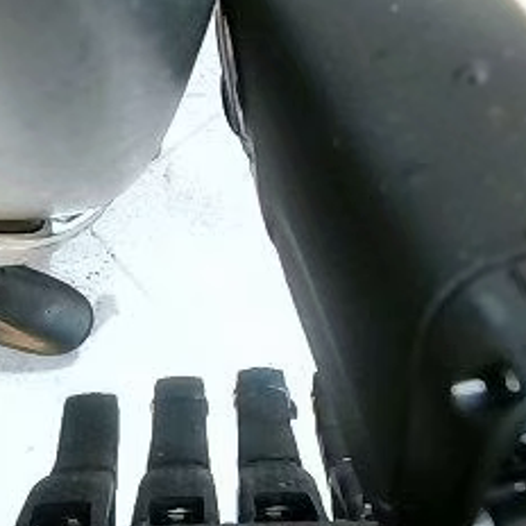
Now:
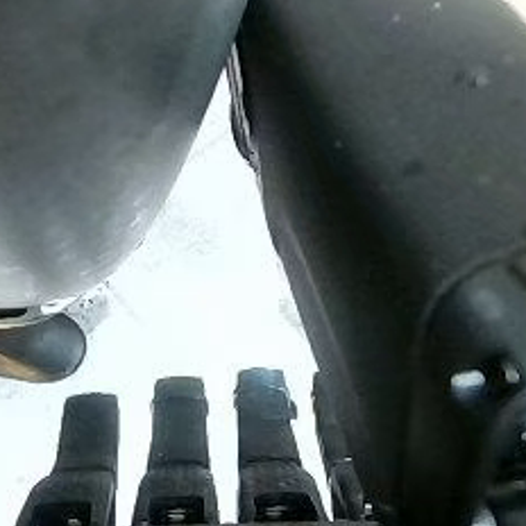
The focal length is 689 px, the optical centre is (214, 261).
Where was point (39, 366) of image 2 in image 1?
[48, 336]
